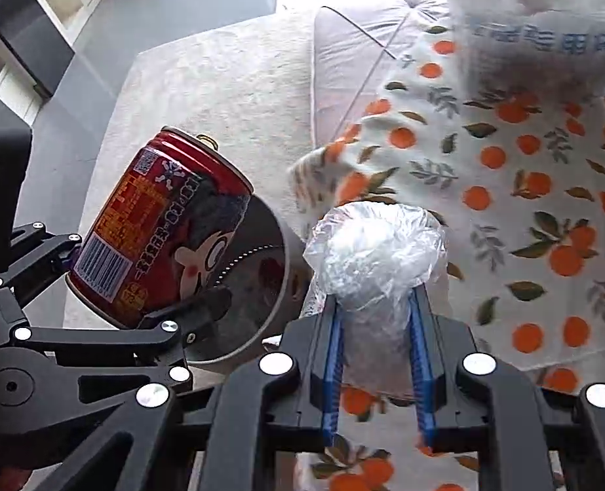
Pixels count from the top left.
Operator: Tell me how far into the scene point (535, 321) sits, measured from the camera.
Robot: about 23.3 cm
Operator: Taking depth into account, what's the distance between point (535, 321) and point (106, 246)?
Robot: about 25.2 cm
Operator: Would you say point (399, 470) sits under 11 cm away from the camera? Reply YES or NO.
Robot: NO
